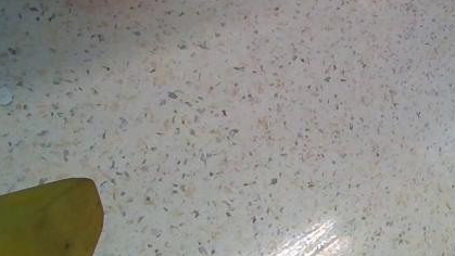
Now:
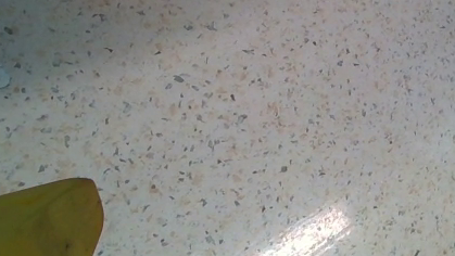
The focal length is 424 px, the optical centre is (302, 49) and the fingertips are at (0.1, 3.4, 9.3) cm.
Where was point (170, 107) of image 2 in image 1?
[165, 122]
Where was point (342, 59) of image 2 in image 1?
[329, 75]
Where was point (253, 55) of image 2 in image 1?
[244, 72]
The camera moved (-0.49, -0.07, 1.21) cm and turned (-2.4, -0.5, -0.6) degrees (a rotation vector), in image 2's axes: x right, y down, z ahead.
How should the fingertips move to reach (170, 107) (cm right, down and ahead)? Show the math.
In image 1: (165, 122)
Lens distortion: small
Without the rotation = (165, 122) rotated by (2.4, 0.5, 0.6) degrees = (169, 102)
Disparity in y = 102 - 107 = -5 px, too small to triangulate
Estimated depth: about 20.2 cm
Right of the camera = (x - centre x) * depth / focal length = (170 - 302) * 20.2 / 424 = -6.3 cm
Down from the camera = (y - centre y) * depth / focal length = (107 - 49) * 20.2 / 424 = 2.8 cm
Offset = (right, down, depth) - fingertips = (-6.3, 2.8, 20.2) - (0.1, 3.4, 9.3) = (-6.4, -0.6, 10.9) cm
If I closed now, would that point be between the fingertips? no
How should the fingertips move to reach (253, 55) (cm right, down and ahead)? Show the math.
In image 1: (244, 72)
Lens distortion: small
Without the rotation = (244, 72) rotated by (2.4, 0.5, 0.6) degrees = (248, 54)
Disparity in x = 248 - 253 = -5 px, too small to triangulate
Estimated depth: about 22.8 cm
Right of the camera = (x - centre x) * depth / focal length = (253 - 302) * 22.8 / 424 = -2.6 cm
Down from the camera = (y - centre y) * depth / focal length = (55 - 49) * 22.8 / 424 = 0.3 cm
Offset = (right, down, depth) - fingertips = (-2.6, 0.3, 22.8) - (0.1, 3.4, 9.3) = (-2.7, -3.1, 13.5) cm
If I closed now, would that point be between the fingertips? no
